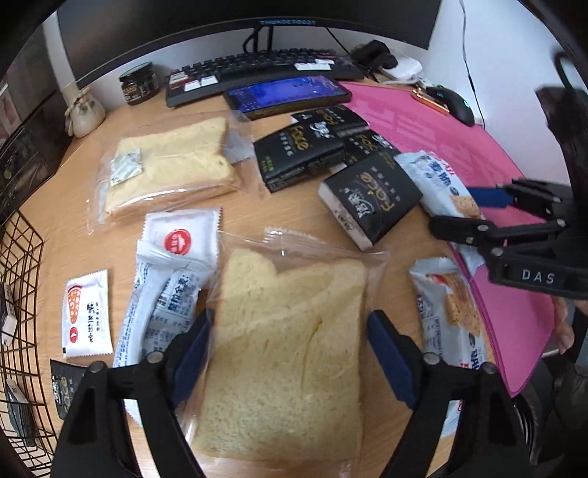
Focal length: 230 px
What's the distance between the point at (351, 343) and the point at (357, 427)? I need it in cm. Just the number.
4.2
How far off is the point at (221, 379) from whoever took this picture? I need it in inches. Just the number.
3.3
